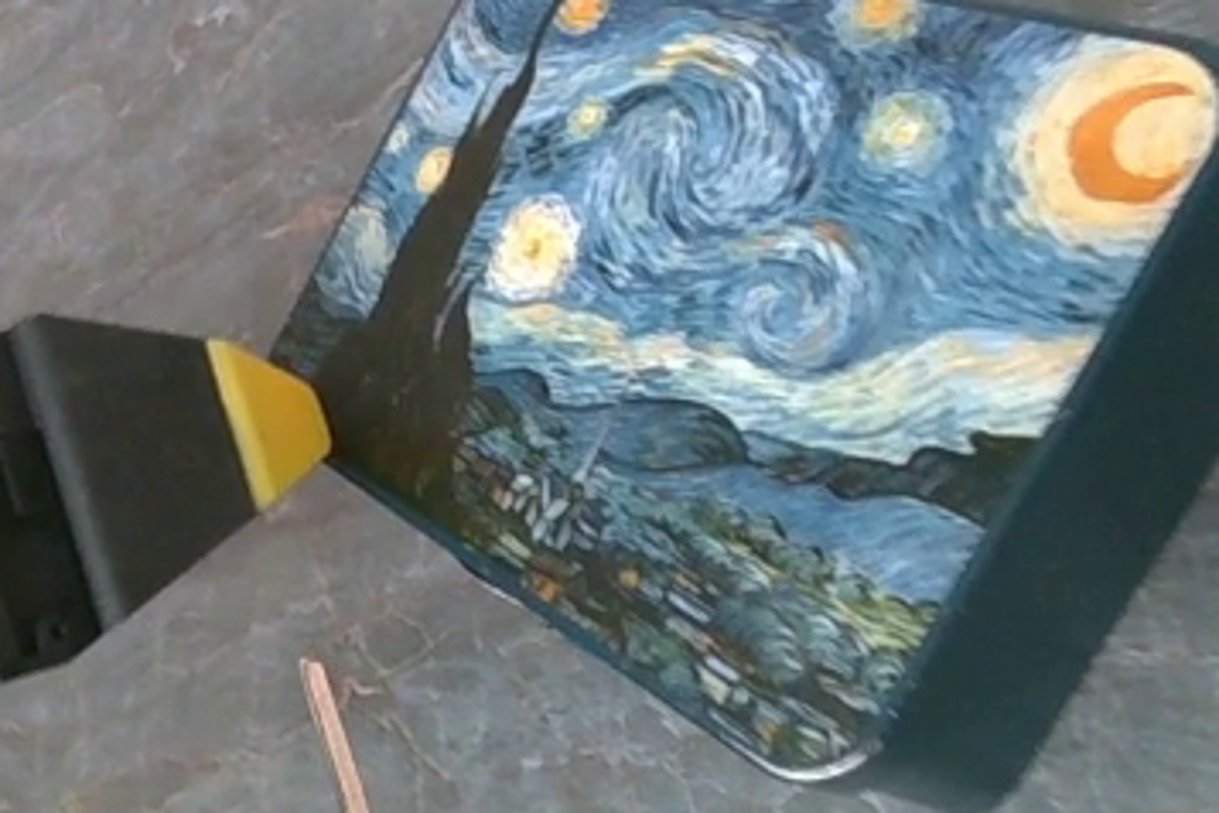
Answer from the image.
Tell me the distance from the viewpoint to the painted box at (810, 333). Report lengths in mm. Close to 226 mm.
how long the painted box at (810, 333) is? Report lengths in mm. close to 182 mm
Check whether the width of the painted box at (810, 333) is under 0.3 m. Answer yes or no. Yes
